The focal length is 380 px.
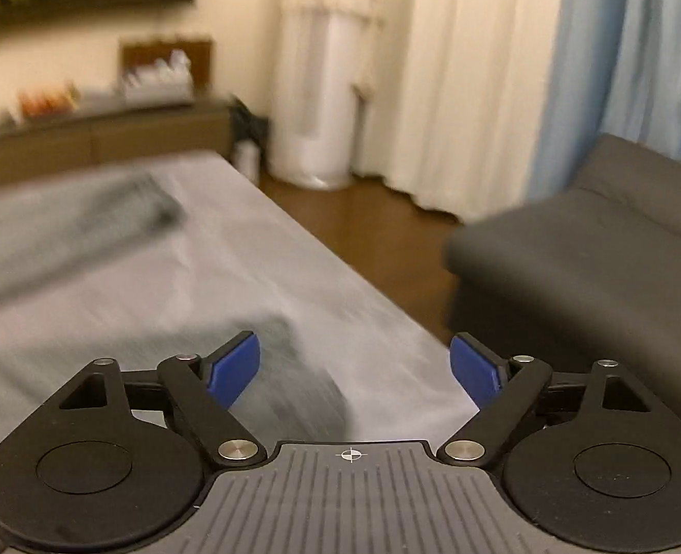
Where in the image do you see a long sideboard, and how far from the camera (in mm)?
(89,142), 1114 mm

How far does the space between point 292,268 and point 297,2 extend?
1527mm

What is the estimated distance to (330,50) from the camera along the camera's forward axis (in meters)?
1.373

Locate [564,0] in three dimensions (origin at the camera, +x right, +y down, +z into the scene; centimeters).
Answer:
(64.8, -80.0, 76.9)

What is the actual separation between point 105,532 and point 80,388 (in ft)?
0.144

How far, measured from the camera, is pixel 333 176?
169.8 cm

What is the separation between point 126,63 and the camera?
130.0 centimetres

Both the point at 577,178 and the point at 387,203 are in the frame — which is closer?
the point at 577,178

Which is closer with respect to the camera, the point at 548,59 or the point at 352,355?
the point at 352,355

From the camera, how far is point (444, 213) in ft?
5.195

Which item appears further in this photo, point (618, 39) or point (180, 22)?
point (180, 22)

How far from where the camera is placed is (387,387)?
22.8cm

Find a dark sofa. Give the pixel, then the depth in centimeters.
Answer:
(605, 276), 49.9 centimeters

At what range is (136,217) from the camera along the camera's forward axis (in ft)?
1.113

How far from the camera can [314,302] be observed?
284 mm

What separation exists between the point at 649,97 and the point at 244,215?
43.48 inches

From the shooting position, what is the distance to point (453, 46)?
1.180 meters

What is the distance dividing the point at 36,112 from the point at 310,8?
1.169 m

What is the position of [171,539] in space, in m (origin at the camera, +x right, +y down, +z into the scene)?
(-0.024, 0.038, 0.042)
